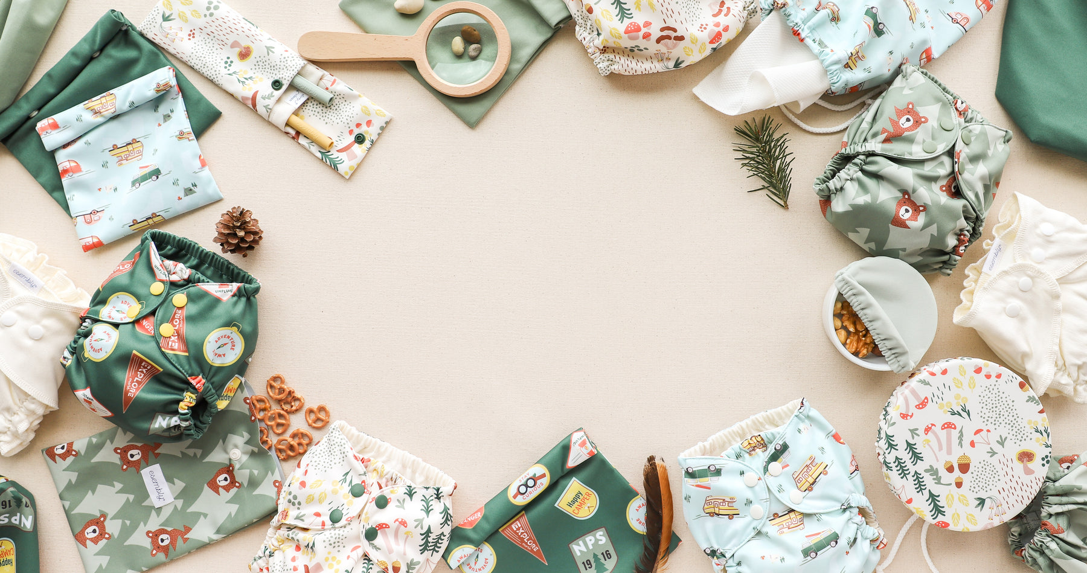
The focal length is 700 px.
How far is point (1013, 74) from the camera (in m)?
0.794
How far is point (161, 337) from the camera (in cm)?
75.1
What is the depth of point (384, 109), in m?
0.826
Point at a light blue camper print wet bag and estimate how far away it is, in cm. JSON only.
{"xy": [128, 158], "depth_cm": 81.2}
